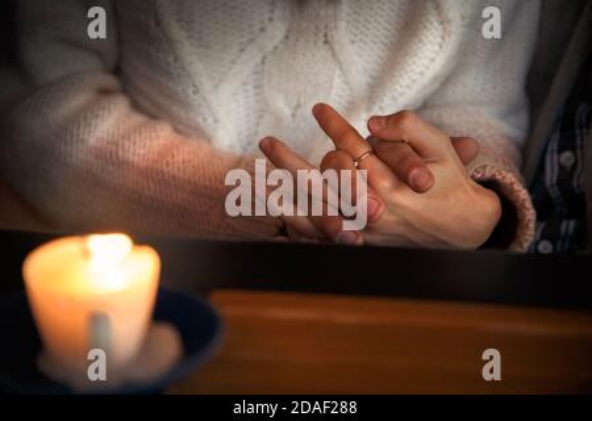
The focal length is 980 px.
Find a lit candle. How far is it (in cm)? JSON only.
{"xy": [92, 297], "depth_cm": 51.5}
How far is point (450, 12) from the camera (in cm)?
73.7
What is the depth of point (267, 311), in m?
0.562
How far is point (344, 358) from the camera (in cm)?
55.3
